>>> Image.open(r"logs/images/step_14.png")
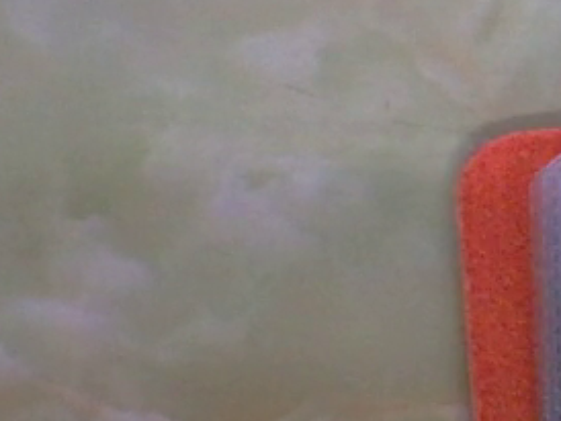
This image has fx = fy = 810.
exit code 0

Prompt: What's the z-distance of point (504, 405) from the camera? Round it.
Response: Approx. 4 inches

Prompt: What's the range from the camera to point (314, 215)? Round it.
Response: Approx. 4 inches

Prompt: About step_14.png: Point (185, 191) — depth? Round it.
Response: Approx. 4 inches

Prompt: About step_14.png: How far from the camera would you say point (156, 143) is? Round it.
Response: Approx. 4 inches

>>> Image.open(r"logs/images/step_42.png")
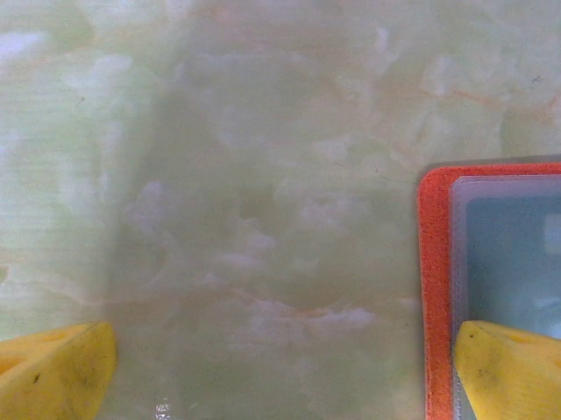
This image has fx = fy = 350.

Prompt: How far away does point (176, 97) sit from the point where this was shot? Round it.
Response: Approx. 4 inches

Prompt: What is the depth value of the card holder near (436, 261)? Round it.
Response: Approx. 4 inches

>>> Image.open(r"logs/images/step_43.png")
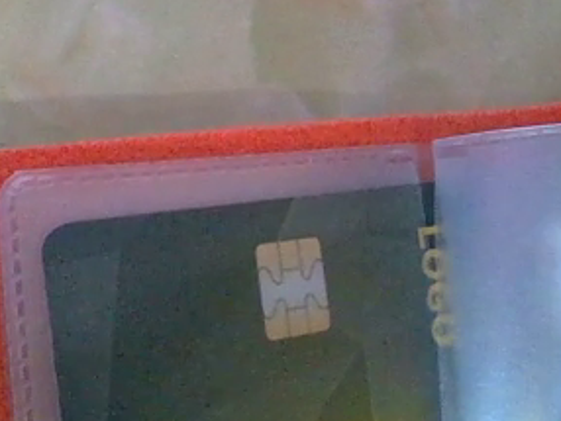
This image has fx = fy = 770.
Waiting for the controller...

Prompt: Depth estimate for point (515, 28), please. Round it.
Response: Approx. 5 inches

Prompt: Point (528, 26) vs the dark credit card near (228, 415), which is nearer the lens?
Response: The dark credit card near (228, 415)

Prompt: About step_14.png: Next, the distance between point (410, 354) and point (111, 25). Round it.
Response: Approx. 2 inches

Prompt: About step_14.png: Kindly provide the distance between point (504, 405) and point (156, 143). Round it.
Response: Approx. 2 inches

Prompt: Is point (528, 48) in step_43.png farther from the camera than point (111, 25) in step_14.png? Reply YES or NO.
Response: YES

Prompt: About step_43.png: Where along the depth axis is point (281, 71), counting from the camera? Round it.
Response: Approx. 4 inches

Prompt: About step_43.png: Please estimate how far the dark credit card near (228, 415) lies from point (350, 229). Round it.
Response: Approx. 1 inch

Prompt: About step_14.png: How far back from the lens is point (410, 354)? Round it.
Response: Approx. 4 inches

